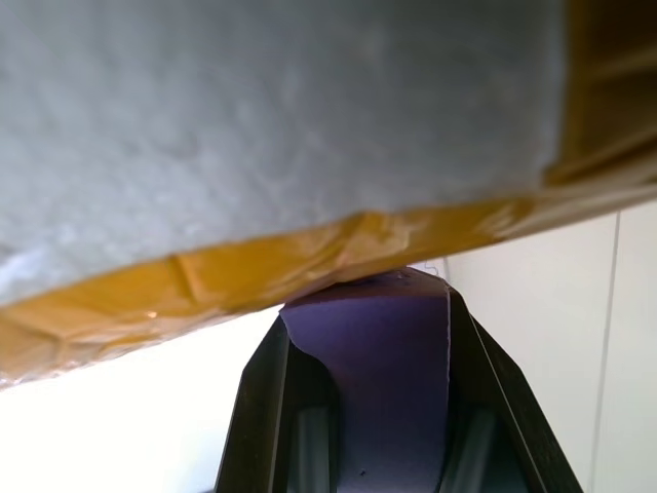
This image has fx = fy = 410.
Along the viewing direction, how far away is the spot at pixel (312, 409)? Reply in plain English. The distance between the lens and the spot at pixel (312, 409) is 6.3 cm.
Quick sanity check: the spot at pixel (449, 428) more than 14 cm out from the camera? no
What depth does the camera see the spot at pixel (386, 321) at? Reply in plain English. Along the camera's viewing axis, the spot at pixel (386, 321) is 6.4 cm out.
How far is the spot at pixel (499, 426) to the spot at pixel (203, 191)? Reply in plain English. The real-world distance between the spot at pixel (499, 426) and the spot at pixel (203, 191) is approximately 5.7 cm.
How long would a straight line from the spot at pixel (323, 391) to the spot at pixel (386, 321) be? Reply in plain English. distance from the spot at pixel (323, 391) to the spot at pixel (386, 321) is roughly 1.5 cm
I want to know how far the spot at pixel (450, 73) is from the camera. Reply in plain English. In camera coordinates, the spot at pixel (450, 73) has a depth of 4.6 cm.
what depth is the spot at pixel (499, 426) at
Reply in plain English. The spot at pixel (499, 426) has a depth from the camera of 6.1 cm.
